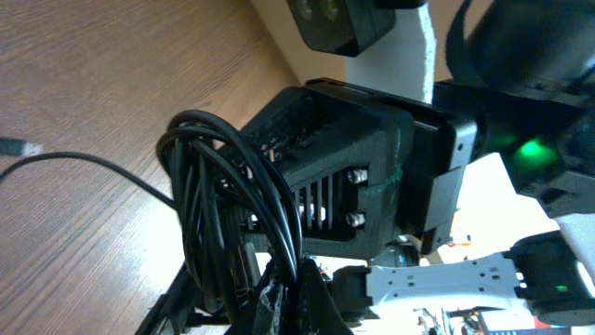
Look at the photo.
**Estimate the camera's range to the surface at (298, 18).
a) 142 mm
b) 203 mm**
a)

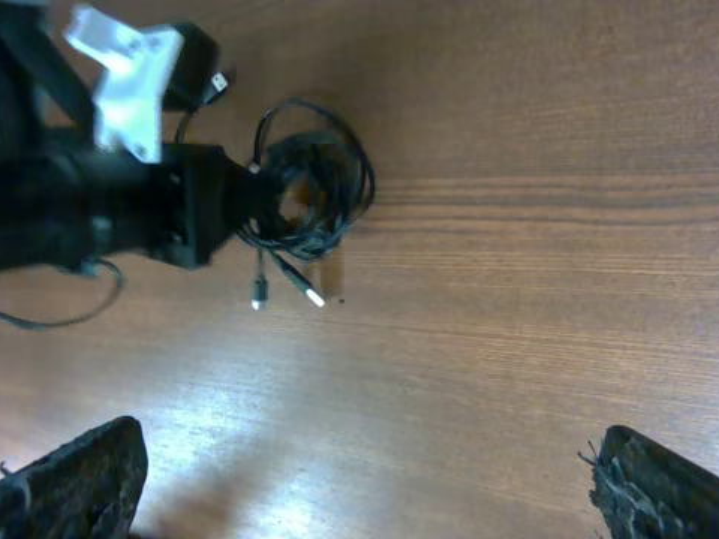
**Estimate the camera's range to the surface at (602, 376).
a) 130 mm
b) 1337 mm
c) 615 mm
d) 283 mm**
d)

